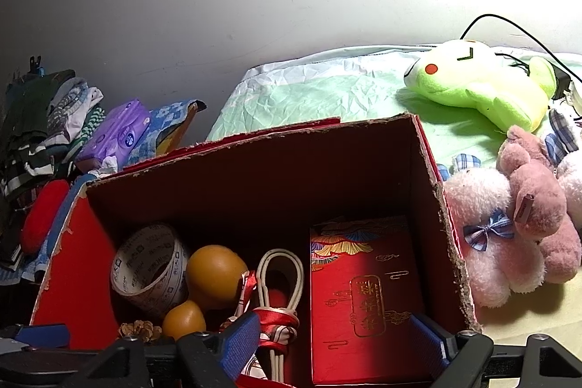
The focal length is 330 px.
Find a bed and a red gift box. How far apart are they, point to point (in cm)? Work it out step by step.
Bed: pixel (580, 330), depth ≈ 21.8 cm
Red gift box: pixel (362, 294), depth ≈ 22.9 cm
Gap across the image ≈ 19.6 cm
Depth gap = 22.9 − 21.8 = 1.1 cm
Distance = √(gap across the image² + depth gap²) = √(19.6² + 1.1²) = 19.6 cm
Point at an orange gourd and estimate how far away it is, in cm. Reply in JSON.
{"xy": [214, 272], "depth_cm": 25.0}
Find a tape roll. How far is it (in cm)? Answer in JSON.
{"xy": [147, 272], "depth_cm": 31.3}
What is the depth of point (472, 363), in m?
0.075
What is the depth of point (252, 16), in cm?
50.8
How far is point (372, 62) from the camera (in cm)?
50.7
